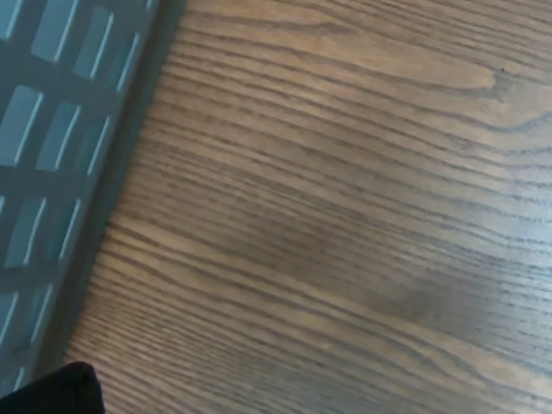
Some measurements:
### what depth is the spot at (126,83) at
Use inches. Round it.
9

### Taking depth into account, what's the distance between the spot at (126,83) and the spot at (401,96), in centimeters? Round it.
12

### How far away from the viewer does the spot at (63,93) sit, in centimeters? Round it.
20

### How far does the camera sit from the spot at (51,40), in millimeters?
183

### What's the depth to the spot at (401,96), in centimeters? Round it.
25

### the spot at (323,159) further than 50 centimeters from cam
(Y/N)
N

